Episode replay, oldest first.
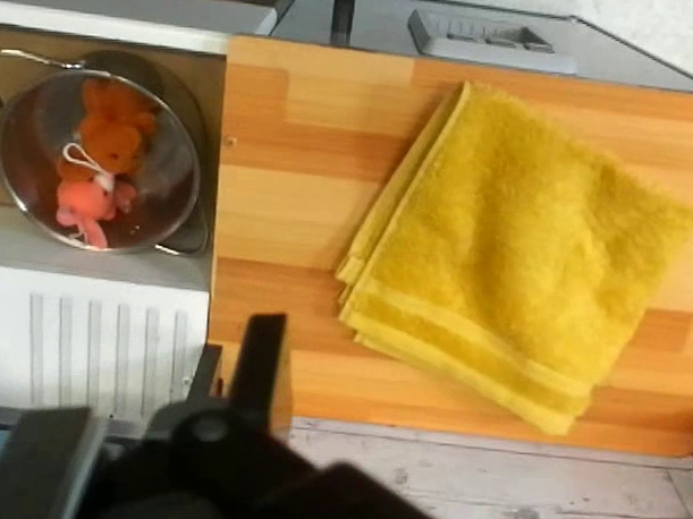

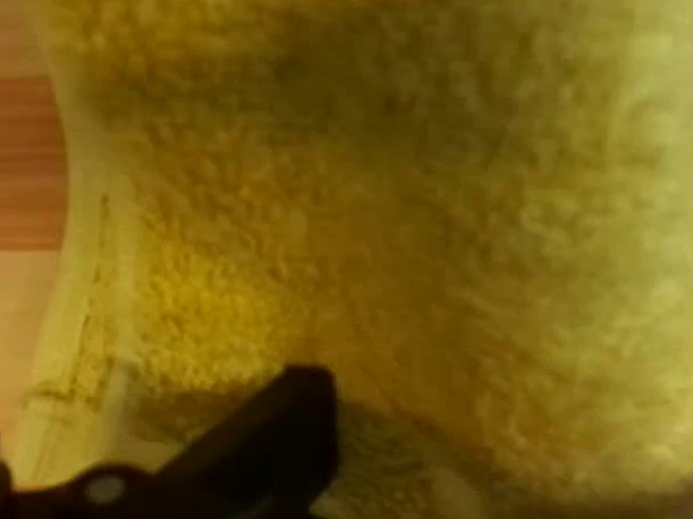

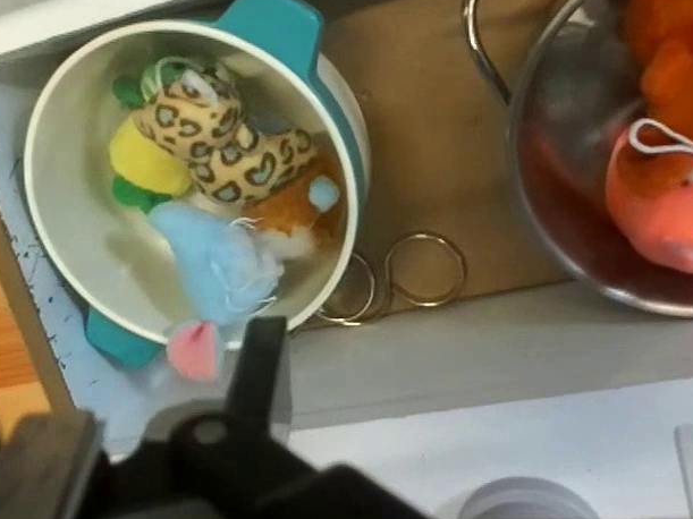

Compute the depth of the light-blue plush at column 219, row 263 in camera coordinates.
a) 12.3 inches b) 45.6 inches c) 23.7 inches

a

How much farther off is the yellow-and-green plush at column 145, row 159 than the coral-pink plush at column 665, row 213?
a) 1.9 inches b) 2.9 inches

a

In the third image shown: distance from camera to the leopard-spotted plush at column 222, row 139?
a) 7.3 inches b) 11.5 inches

b

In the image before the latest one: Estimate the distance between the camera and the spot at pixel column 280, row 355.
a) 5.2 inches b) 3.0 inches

a

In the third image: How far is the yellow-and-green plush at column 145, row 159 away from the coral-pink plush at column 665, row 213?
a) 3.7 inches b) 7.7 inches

b

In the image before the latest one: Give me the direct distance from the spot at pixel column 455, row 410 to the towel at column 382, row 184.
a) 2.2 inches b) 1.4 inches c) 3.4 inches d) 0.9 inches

b

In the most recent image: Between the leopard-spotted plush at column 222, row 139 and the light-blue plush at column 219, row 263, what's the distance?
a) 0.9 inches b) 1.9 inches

b

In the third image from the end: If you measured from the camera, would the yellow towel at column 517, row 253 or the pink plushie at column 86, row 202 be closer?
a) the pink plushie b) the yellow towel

b

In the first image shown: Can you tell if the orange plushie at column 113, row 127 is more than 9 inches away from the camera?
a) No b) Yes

b

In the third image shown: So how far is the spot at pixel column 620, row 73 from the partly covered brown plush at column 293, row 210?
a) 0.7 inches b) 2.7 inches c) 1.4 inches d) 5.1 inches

d

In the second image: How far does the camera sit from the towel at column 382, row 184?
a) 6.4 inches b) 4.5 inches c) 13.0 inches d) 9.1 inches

b

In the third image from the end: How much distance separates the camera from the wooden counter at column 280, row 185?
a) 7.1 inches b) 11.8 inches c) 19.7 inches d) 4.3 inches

c

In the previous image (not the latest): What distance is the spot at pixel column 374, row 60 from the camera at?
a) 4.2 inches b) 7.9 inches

a

